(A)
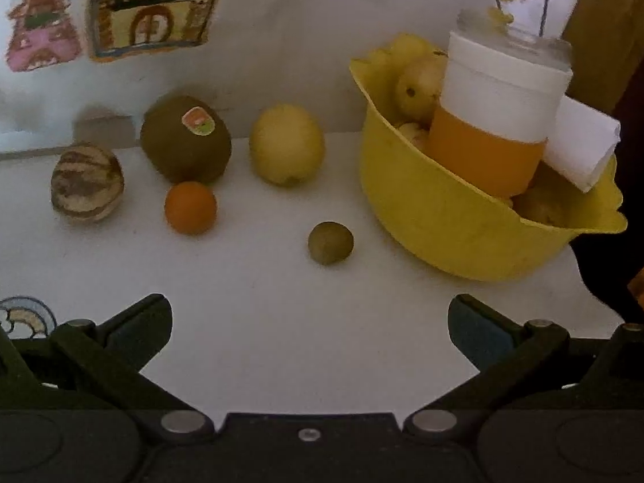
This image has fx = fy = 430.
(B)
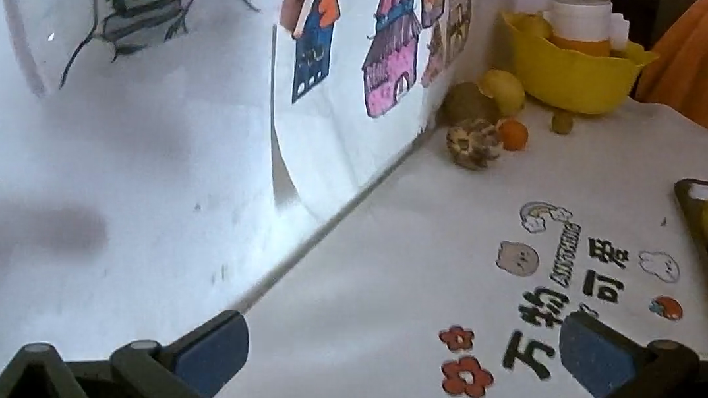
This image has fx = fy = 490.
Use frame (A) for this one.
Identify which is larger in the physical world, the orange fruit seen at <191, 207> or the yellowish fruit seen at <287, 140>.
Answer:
The yellowish fruit.
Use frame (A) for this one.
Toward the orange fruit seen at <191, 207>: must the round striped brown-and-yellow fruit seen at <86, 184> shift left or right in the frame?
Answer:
Right.
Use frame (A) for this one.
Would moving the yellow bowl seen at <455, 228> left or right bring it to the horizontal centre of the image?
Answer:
Left.
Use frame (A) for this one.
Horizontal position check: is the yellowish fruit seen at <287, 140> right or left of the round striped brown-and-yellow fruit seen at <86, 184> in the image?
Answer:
Right.
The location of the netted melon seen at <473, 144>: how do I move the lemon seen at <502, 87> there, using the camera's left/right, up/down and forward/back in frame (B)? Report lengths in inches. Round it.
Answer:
2 in left / 3 in down / 4 in back.
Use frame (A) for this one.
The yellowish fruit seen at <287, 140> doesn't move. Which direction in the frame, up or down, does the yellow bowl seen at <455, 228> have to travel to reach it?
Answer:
Up.
